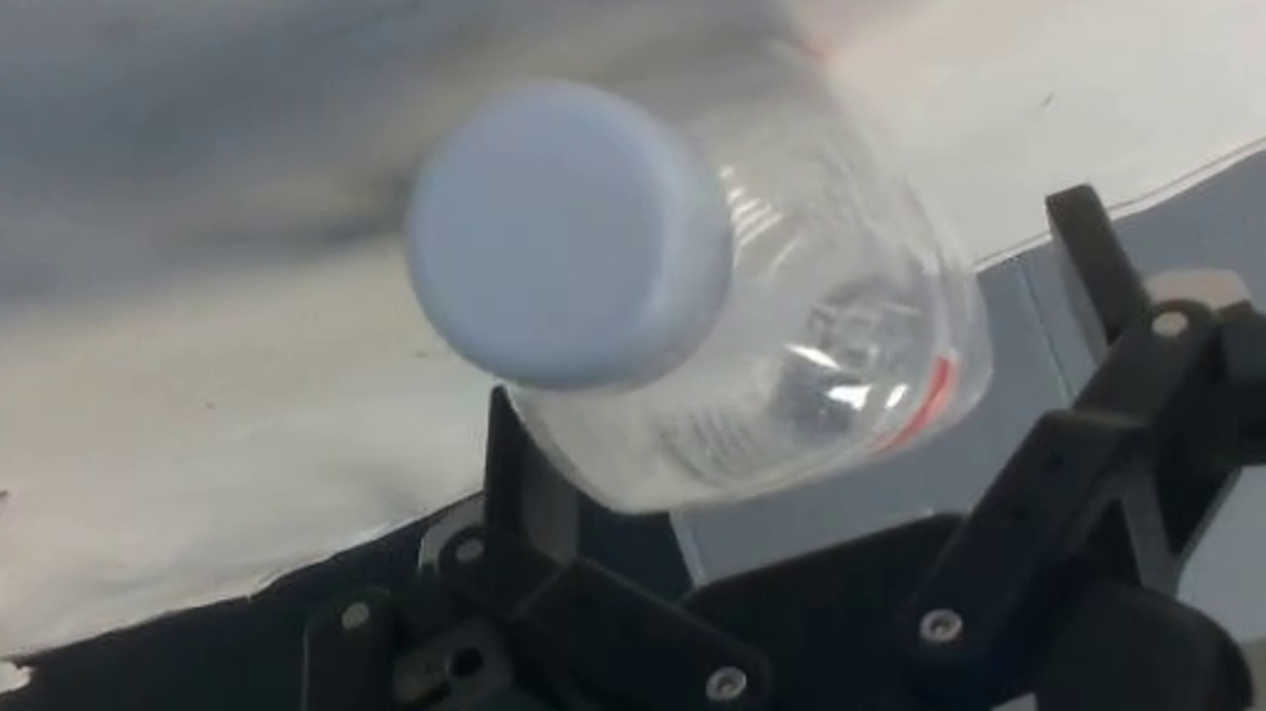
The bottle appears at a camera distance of 16.4cm.
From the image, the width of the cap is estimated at 3.4cm.
